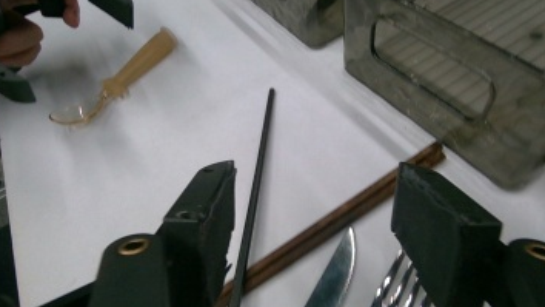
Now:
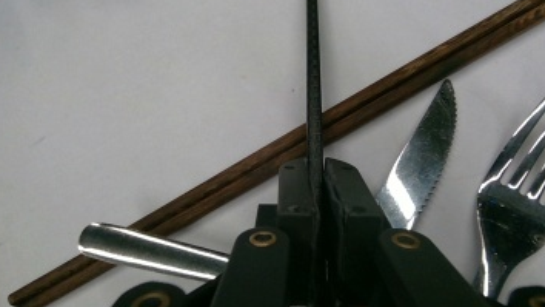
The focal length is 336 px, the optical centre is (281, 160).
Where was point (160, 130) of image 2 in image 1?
hidden
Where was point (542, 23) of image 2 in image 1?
hidden
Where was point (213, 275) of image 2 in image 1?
out of view
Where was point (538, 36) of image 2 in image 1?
hidden
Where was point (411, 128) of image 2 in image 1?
[325, 265]
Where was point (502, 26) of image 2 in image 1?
[385, 188]
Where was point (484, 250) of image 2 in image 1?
out of view
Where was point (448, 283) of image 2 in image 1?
on the gripper
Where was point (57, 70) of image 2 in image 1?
[89, 226]
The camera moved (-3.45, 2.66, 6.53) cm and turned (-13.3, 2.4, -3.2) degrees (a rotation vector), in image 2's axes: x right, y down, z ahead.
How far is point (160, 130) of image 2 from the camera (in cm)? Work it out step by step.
Same point in image 1: hidden, so can't triangulate
Estimated depth ≈ 13.5 cm
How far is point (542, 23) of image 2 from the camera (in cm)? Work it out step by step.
Same point in image 1: hidden, so can't triangulate
Estimated depth ≈ 13.6 cm
